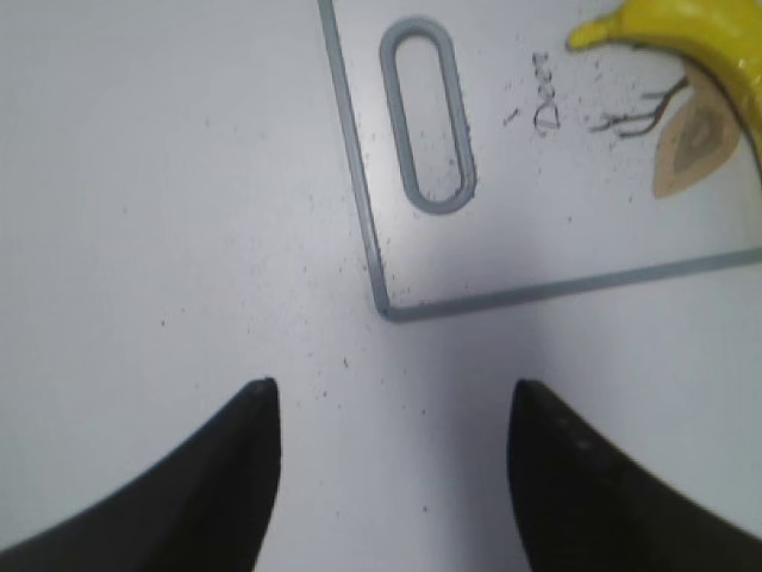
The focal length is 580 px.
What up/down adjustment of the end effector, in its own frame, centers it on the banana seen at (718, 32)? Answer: 7.9 centimeters up.
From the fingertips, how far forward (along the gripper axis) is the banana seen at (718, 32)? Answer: About 20.6 centimeters.
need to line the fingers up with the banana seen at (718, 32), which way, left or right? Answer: Right.
